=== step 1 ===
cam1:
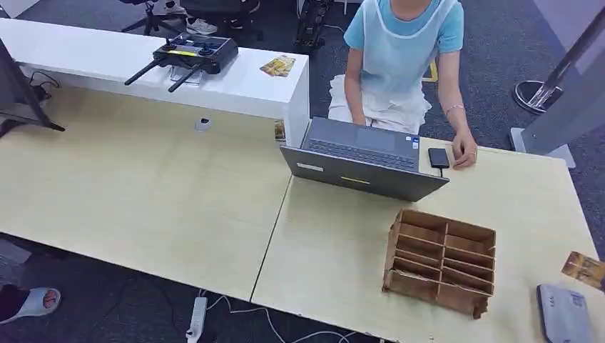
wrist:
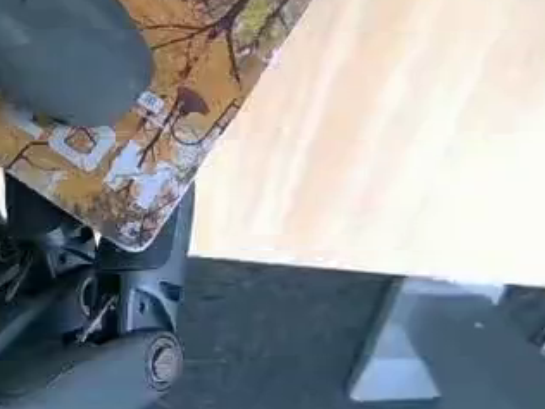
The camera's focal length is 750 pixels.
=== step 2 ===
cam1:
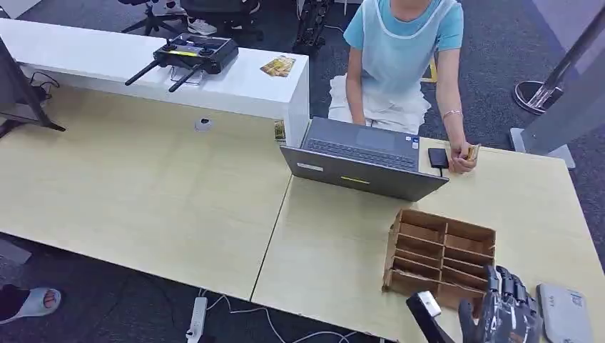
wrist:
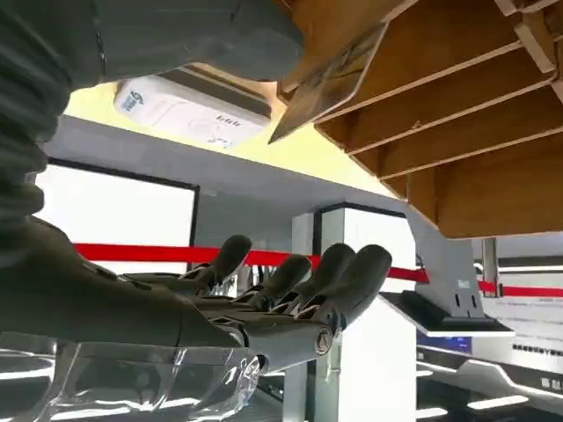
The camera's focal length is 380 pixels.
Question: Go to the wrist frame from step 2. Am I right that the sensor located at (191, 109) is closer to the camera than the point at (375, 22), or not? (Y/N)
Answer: N.

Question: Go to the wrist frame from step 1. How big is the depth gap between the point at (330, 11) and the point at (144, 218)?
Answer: Approximately 0.152 meters.

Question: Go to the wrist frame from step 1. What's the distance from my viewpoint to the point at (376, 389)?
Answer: Approximately 1.460 meters.

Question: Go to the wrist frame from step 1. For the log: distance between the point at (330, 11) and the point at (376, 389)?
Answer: Approximately 1.253 meters.

